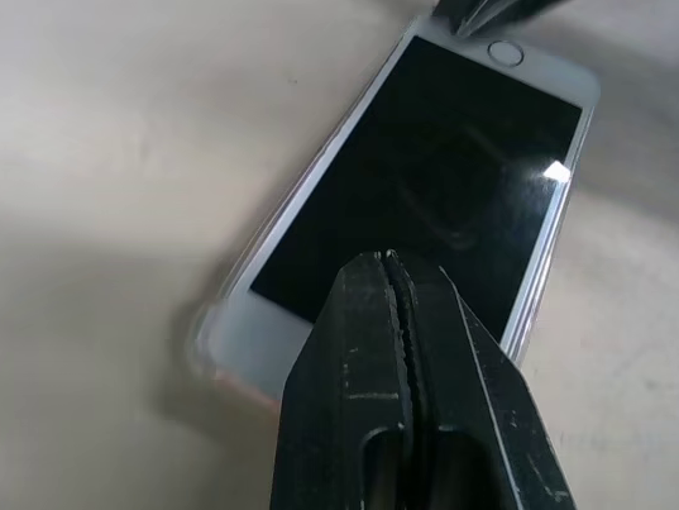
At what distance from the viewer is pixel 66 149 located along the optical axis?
120mm

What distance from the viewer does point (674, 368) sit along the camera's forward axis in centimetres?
11.3

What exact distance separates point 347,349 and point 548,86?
0.120 m

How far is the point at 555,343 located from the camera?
4.40 inches

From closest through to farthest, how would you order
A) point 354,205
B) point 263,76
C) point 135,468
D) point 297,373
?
point 297,373 → point 135,468 → point 354,205 → point 263,76

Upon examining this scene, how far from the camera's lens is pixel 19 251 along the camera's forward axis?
10.5 centimetres

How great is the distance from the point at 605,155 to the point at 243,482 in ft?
0.423

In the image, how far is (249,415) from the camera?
0.312ft

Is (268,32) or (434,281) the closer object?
(434,281)

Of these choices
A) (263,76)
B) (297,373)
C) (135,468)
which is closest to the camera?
(297,373)

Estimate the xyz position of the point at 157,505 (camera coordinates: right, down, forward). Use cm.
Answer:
(-3.1, 4.3, 8.6)

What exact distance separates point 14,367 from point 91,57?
0.288 ft

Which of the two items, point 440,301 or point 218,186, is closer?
point 440,301

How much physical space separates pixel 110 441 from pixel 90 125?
0.255 feet

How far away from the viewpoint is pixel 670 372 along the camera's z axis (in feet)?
0.370

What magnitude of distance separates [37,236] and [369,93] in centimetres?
9.0

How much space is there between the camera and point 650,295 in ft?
0.401

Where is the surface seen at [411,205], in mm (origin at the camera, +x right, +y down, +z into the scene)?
(18, -12, 121)

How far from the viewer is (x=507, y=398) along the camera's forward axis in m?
0.062

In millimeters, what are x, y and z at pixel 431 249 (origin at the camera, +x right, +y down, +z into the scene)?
(21, -1, 116)

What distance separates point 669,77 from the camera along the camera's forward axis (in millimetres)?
166

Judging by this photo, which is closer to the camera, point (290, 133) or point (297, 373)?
point (297, 373)

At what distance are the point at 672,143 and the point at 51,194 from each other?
173mm
